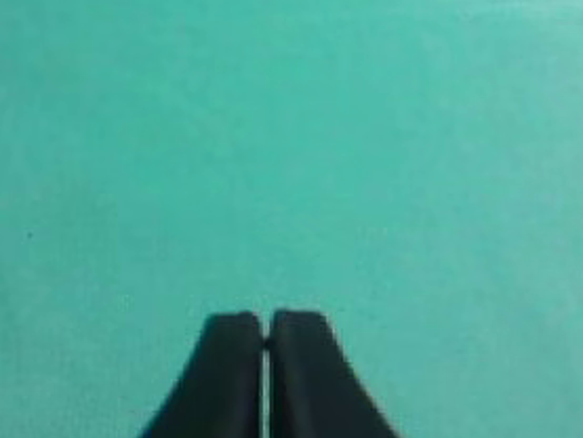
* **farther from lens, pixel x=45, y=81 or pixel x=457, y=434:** pixel x=45, y=81
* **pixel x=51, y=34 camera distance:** 0.377 m
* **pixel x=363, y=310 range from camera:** 0.284 m
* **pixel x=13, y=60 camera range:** 0.367 m
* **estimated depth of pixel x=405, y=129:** 0.333 m
